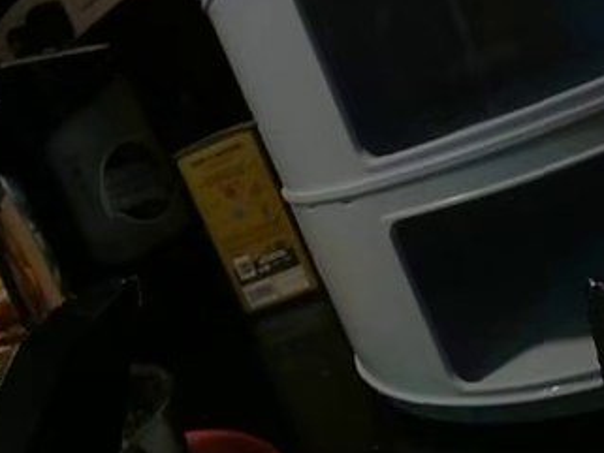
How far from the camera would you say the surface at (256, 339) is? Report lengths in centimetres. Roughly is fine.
56 centimetres
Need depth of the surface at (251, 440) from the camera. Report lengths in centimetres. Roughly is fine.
34 centimetres
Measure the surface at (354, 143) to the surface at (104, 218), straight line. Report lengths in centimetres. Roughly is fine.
33 centimetres
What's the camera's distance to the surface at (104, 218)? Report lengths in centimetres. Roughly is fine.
57 centimetres
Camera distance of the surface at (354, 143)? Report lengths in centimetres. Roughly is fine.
30 centimetres
